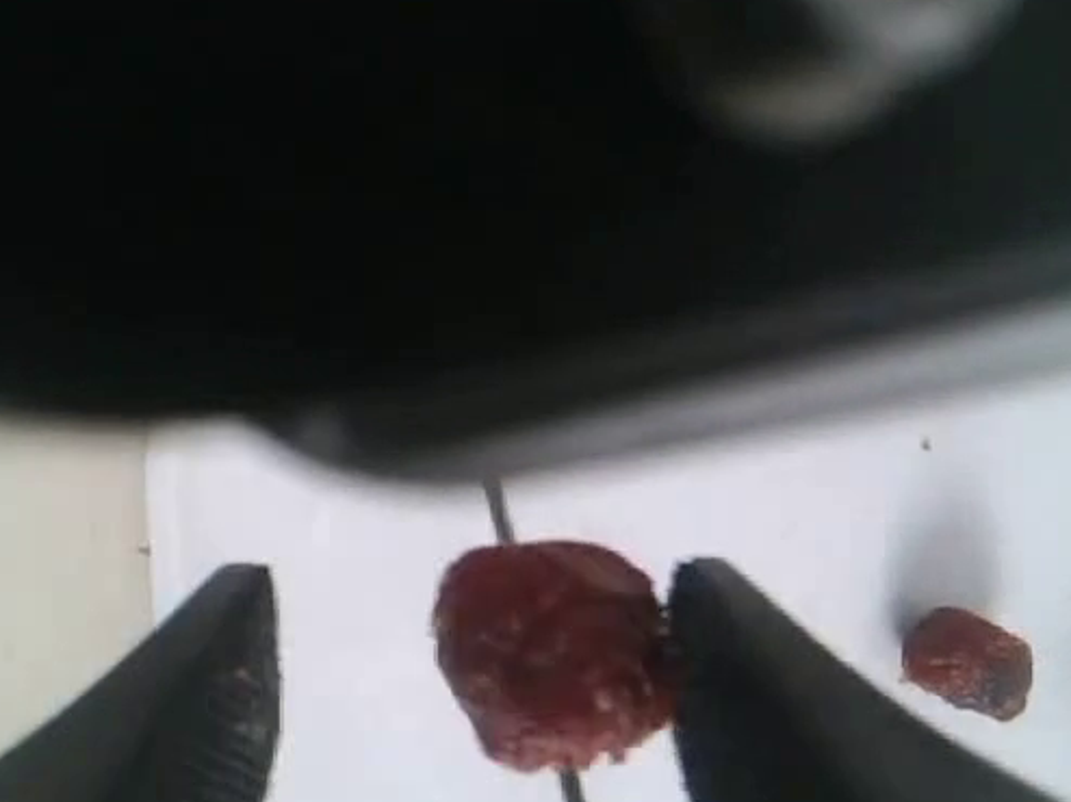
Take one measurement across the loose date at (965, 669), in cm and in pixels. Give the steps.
Real size ≈ 2.1 cm
Edge pixels: (949, 702), (990, 621)
Size in the image = √((990 - 949)² + (702 - 621)²) = 91 px
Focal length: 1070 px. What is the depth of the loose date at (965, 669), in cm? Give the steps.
Depth = focal length × real size / size in the image = 1070 × 2.1 / 91 = 24.7 cm
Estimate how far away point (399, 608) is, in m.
0.248
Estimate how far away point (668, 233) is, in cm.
24.3
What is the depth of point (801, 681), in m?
0.088
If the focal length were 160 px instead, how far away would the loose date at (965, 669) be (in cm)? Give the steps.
Depth = focal length × real size / size in the image = 160 × 2.1 / 91 = 3.7 cm
